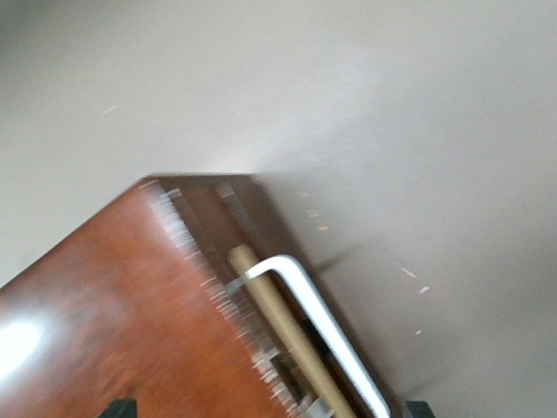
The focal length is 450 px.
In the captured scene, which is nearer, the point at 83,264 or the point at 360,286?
the point at 83,264

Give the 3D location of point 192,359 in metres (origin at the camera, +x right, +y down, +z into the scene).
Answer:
(-0.059, 0.103, 0.307)

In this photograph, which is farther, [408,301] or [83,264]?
[408,301]

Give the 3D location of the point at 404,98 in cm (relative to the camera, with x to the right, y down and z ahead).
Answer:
(12.8, -11.1, 46.0)

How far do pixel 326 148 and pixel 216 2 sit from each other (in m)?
0.198

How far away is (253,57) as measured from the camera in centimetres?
49.9

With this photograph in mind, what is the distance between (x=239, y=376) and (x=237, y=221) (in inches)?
5.32

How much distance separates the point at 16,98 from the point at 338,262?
44.4 cm

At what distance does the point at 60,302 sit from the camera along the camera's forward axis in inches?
13.15

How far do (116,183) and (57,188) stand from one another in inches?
3.28

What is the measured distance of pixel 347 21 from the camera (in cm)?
47.0

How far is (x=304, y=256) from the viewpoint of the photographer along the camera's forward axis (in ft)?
1.626

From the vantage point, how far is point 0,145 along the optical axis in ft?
1.952

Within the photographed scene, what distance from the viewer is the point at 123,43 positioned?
53.9 cm

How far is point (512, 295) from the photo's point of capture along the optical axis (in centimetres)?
44.4

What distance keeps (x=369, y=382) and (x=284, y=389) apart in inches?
3.00

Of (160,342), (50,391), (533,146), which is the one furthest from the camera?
(533,146)

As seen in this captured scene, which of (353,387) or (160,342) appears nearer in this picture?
(160,342)

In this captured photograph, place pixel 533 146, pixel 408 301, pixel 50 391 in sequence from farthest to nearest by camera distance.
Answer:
pixel 408 301 > pixel 533 146 > pixel 50 391

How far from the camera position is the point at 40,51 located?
56.9 cm

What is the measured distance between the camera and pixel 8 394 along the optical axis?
1.164ft

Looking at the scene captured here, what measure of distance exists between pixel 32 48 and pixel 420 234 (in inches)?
19.97

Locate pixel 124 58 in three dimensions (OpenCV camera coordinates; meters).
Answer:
(-0.176, -0.171, 0.540)
